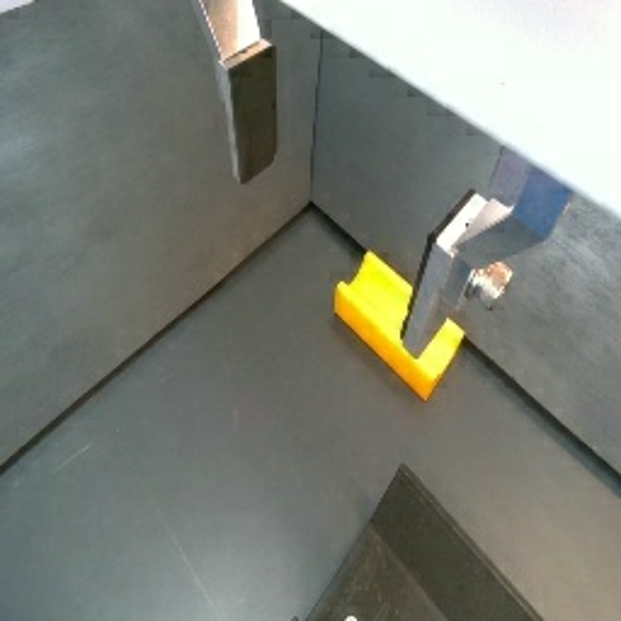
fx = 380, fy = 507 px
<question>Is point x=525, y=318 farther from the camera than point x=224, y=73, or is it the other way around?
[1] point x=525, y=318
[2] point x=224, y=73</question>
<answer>[1] point x=525, y=318</answer>
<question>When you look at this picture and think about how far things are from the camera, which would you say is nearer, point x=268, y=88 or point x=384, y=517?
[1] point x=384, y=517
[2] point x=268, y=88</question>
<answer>[2] point x=268, y=88</answer>
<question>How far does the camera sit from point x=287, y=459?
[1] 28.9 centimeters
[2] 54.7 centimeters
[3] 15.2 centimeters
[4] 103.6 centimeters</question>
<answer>[1] 28.9 centimeters</answer>
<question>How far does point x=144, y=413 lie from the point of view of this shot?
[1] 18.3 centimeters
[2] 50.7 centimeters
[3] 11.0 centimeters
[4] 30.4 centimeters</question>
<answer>[4] 30.4 centimeters</answer>
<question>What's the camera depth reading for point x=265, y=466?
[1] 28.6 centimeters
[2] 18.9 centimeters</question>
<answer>[1] 28.6 centimeters</answer>
